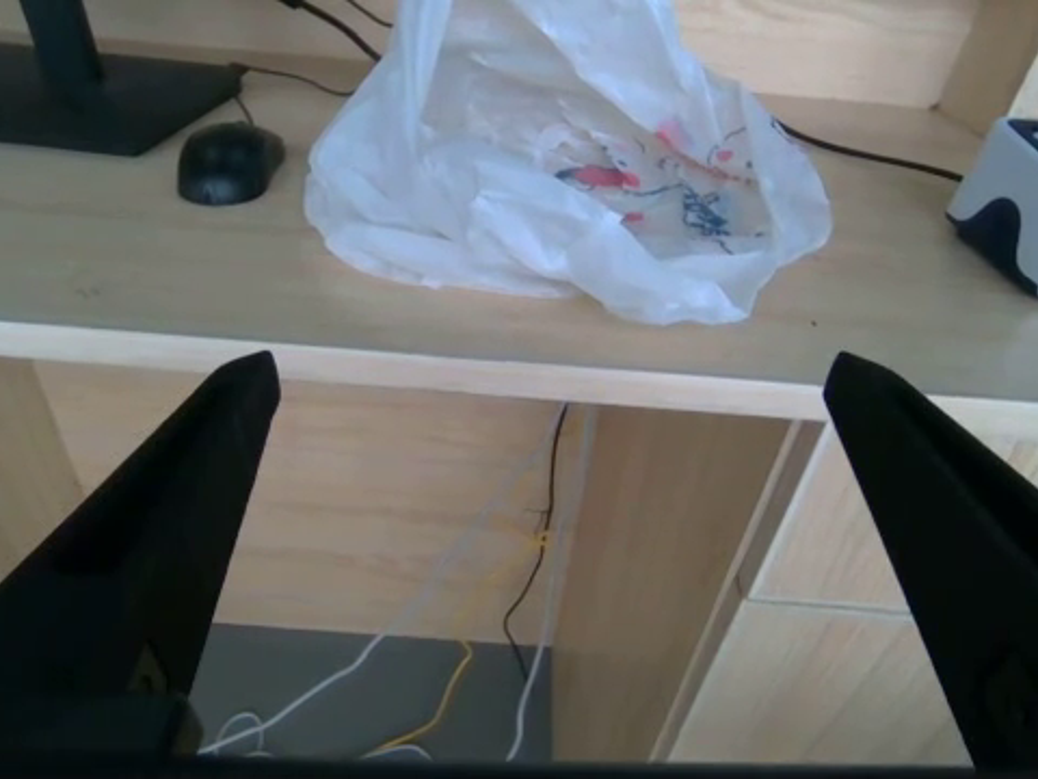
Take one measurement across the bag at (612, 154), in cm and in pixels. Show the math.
Real span ~ 28.7 cm
Opposite edges: (342, 110), (825, 189)
Span in pixels = sqrt((825 - 342)**2 + (189 - 110)**2) = 489 px
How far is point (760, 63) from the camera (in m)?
0.686
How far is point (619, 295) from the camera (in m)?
0.288
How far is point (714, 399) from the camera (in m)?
0.301
